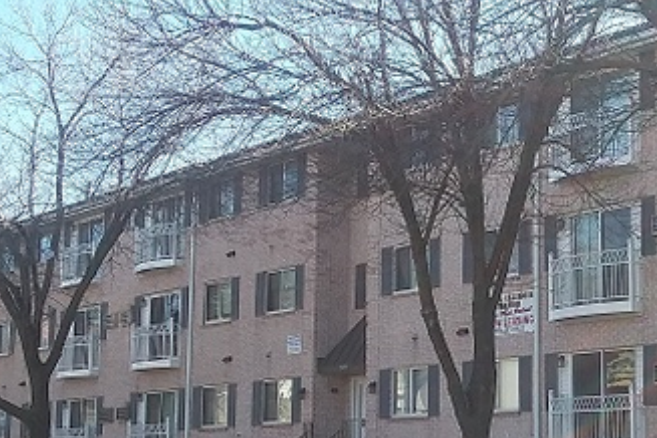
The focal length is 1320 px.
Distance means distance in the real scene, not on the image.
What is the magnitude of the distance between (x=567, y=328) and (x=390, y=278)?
6038mm

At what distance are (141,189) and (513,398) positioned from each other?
8.87m

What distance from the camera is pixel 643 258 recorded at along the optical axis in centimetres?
2518

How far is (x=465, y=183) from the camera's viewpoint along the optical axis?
19.0 meters

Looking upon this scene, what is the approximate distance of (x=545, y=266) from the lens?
1069 inches

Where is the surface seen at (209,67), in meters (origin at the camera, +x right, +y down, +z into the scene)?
(-1.54, -1.98, 17.56)

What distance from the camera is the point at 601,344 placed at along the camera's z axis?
25.9 metres

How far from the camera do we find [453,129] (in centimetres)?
1772

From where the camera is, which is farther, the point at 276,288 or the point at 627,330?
the point at 276,288

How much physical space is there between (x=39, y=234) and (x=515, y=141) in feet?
47.0

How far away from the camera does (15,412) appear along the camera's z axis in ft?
106

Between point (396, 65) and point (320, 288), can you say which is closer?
point (396, 65)

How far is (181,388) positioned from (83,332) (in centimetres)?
689

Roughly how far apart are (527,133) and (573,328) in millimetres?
8681

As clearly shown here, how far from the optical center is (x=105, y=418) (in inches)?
1652

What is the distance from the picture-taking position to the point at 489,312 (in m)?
20.0

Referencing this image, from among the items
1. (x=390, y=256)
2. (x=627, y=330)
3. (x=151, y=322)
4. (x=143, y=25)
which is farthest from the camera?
(x=151, y=322)

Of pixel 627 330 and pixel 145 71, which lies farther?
pixel 627 330

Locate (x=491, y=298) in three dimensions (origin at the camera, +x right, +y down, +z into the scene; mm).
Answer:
(2502, 1219, 20118)

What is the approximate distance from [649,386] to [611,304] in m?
1.75

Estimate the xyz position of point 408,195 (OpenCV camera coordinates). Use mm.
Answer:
(1194, -344, 19557)

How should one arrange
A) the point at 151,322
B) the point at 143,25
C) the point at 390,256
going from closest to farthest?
1. the point at 143,25
2. the point at 390,256
3. the point at 151,322

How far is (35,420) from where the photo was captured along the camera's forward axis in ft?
104
